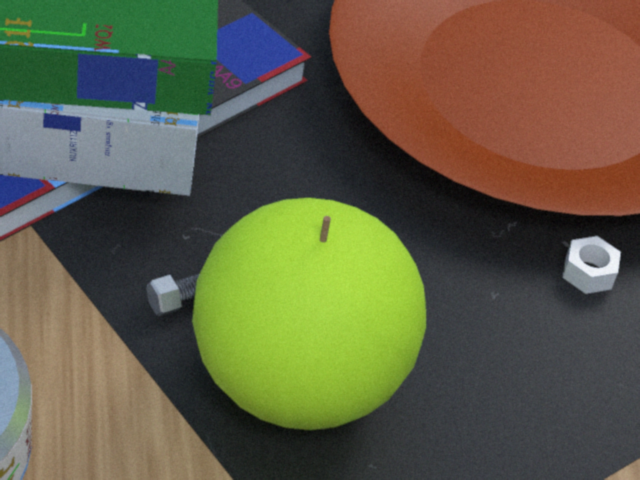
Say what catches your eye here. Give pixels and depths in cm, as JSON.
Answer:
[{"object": "nut", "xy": [593, 255], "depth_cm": 66.9}]

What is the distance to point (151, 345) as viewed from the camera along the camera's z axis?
2.019ft

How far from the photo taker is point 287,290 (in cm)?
55.0

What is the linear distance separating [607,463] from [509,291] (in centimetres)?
8.3

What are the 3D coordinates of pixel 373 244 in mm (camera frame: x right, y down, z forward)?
(18, 1, 565)

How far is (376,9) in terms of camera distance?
2.430 feet

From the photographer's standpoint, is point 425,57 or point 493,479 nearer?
point 493,479

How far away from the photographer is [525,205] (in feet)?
2.17

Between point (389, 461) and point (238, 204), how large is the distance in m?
0.13

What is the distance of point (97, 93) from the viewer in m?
0.62

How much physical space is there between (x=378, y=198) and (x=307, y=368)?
0.15 m

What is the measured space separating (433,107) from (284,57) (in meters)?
0.07

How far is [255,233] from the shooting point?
565 millimetres

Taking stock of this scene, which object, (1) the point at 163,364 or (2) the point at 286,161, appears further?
(2) the point at 286,161

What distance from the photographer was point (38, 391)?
59.6cm

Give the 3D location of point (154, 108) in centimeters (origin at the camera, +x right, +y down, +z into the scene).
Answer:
(-6.1, -4.8, 62.6)

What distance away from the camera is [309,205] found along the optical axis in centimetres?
57.5

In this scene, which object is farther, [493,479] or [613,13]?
[613,13]
